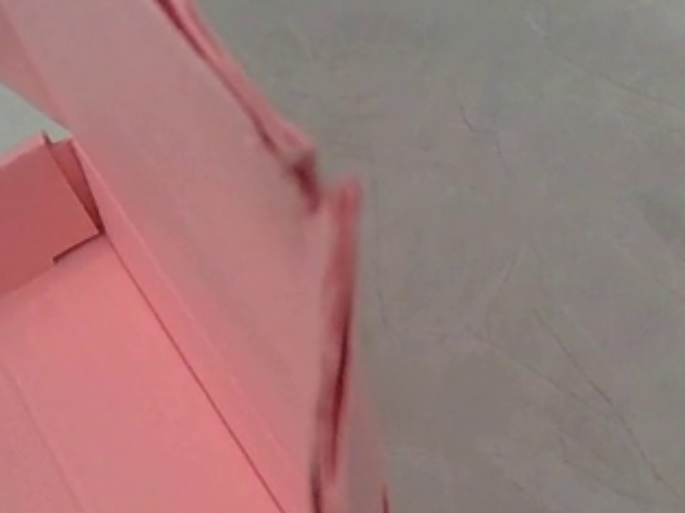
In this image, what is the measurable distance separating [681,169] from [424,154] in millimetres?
75

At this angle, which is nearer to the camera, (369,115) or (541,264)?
(541,264)

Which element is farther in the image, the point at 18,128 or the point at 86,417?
the point at 18,128

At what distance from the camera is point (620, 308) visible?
0.23 metres

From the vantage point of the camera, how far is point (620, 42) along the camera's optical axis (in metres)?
0.28

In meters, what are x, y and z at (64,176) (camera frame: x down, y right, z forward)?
(-0.021, -0.073, 0.232)

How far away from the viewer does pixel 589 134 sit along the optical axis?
0.26 metres

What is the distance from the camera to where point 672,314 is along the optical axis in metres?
0.23

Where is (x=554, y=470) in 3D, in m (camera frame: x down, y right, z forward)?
(0.053, 0.053, 0.209)

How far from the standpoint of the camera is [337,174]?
26.4 cm

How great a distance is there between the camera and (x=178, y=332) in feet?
0.76

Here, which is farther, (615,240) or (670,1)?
(670,1)

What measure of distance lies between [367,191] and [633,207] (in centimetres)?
7.7

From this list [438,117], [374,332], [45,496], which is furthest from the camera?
[438,117]

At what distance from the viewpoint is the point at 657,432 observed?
0.21 metres

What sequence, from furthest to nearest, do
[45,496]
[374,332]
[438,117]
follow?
1. [438,117]
2. [374,332]
3. [45,496]

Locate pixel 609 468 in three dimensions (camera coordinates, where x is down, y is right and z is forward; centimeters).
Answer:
(5.2, 6.6, 20.8)

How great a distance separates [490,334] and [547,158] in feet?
0.20

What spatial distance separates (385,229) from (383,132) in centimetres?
3.5

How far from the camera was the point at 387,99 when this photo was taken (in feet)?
0.91

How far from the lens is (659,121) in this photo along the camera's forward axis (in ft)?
0.86

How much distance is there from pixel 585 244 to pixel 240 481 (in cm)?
11.5
